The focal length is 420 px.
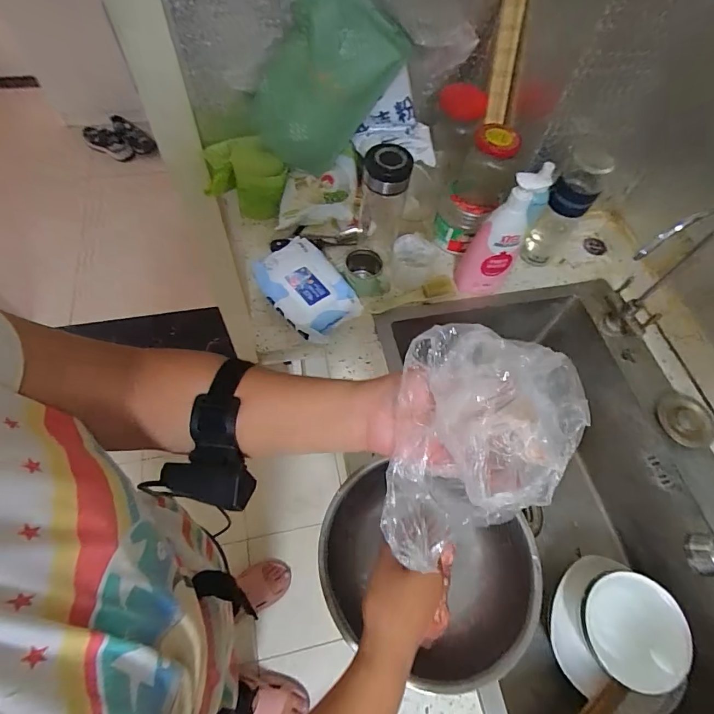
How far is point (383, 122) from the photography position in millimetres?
714

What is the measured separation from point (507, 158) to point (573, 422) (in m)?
0.472

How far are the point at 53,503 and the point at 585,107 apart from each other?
746mm

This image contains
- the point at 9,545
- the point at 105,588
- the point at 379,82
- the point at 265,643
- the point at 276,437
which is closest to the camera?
the point at 9,545

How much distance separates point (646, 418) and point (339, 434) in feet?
1.899

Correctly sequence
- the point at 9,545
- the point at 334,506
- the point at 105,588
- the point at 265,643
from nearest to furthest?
the point at 9,545 → the point at 105,588 → the point at 334,506 → the point at 265,643

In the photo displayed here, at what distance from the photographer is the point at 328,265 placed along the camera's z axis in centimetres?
68.6

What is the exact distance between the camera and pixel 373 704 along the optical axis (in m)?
0.290

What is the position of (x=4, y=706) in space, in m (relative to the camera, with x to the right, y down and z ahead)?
(-0.153, 0.152, 0.181)

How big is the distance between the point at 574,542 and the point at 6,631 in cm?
80.5

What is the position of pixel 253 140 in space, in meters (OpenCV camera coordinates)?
(-0.182, -0.379, 0.729)

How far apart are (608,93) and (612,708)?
0.843m

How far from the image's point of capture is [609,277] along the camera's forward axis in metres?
0.774

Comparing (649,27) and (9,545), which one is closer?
(9,545)

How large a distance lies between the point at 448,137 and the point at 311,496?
103.4cm

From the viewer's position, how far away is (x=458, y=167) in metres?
0.841

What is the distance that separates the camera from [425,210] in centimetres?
79.8

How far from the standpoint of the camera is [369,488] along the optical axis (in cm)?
50.3

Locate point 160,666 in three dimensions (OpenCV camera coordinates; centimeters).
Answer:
(-12.2, 19.2, 25.8)

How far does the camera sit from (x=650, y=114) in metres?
0.585

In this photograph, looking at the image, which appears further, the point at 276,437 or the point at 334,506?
the point at 334,506

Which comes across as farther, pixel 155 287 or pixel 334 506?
pixel 155 287

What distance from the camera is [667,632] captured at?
0.561m
